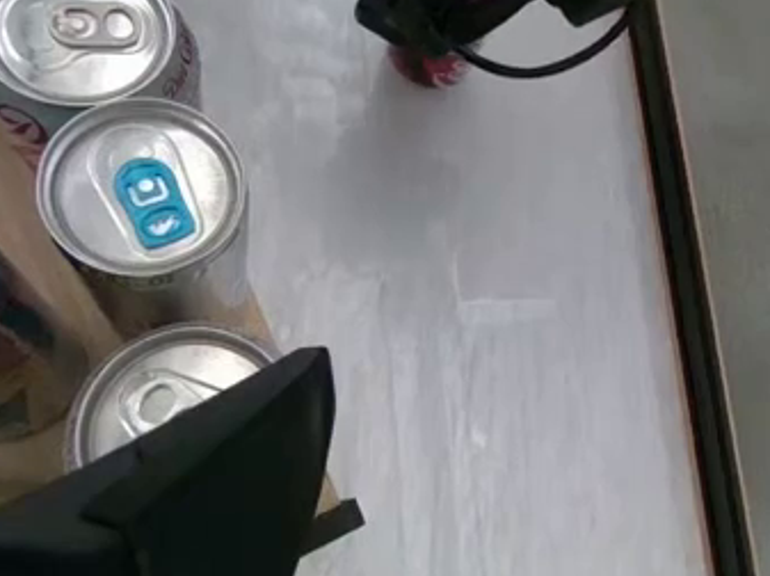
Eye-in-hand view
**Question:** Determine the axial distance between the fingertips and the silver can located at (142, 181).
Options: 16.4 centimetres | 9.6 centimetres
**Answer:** 9.6 centimetres

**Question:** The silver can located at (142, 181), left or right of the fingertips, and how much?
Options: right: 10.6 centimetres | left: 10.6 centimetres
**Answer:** left: 10.6 centimetres

